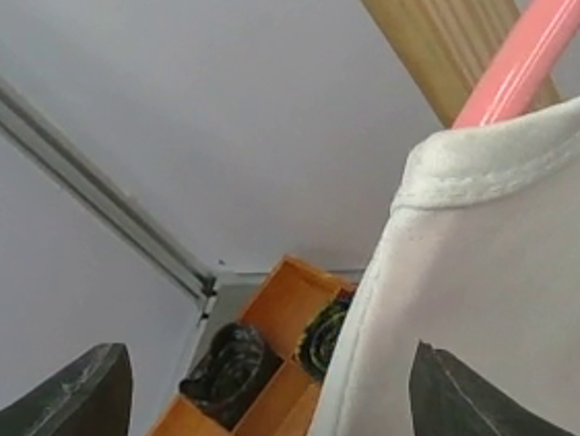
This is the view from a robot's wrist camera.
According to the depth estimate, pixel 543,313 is 0.176 m from the camera.
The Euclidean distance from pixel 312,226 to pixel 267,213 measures 0.046 m.
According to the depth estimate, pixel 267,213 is 0.795 m from the camera.
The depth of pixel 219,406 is 0.715 m.
